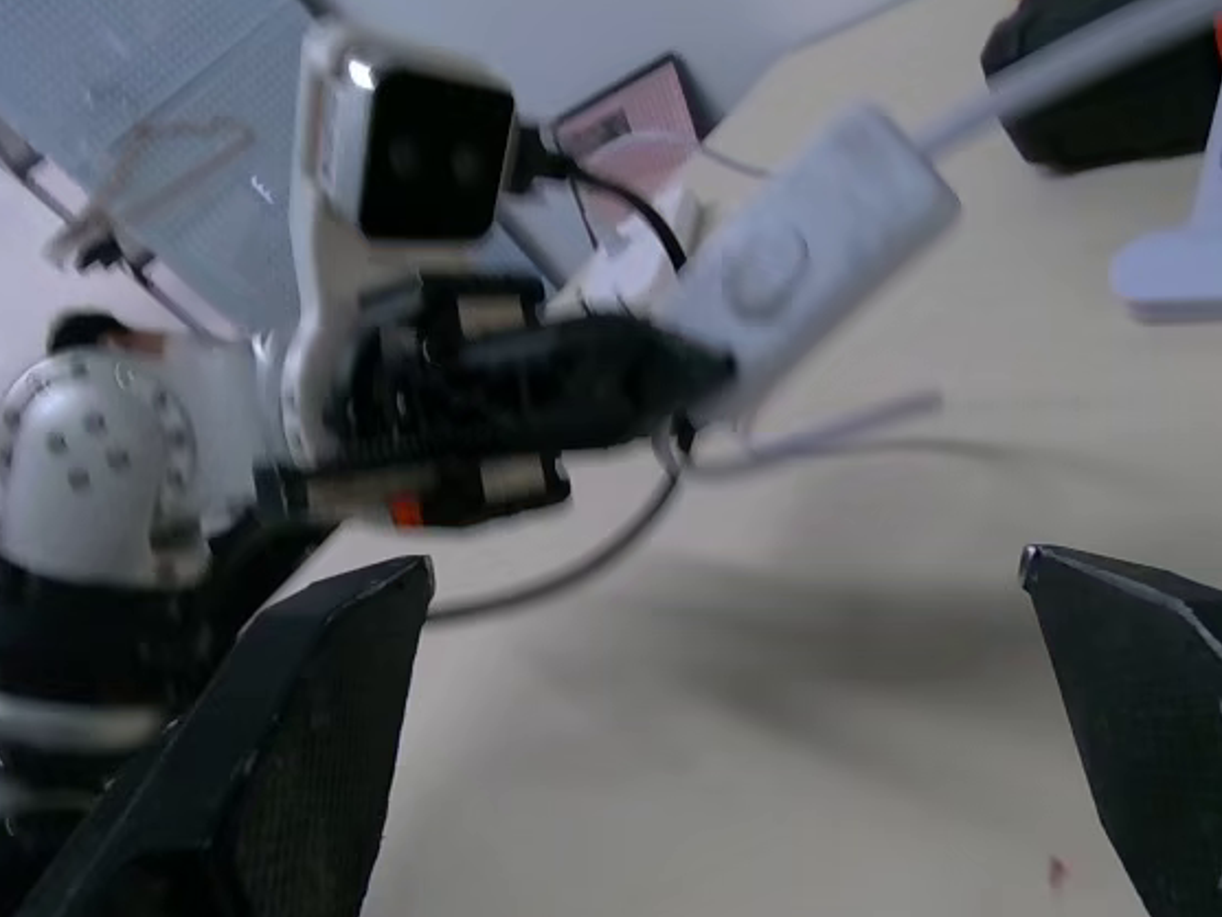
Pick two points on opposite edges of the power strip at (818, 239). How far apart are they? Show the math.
True size ~ 4.8 cm
Opposite edges: (707, 343), (917, 149)
Apparent size = sqrt((917 - 707)**2 + (343 - 149)**2) = 286 px
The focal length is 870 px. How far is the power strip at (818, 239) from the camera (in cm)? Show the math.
Distance from the camera = focal length * true size / apparent size = 870 * 4.8 / 286 = 14.6 cm
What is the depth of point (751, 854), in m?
0.248
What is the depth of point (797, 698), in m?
0.277
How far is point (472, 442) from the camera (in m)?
0.188
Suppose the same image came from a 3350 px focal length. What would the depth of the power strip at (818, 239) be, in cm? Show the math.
Distance from the camera = focal length * true size / apparent size = 3350 * 4.8 / 286 = 56.2 cm
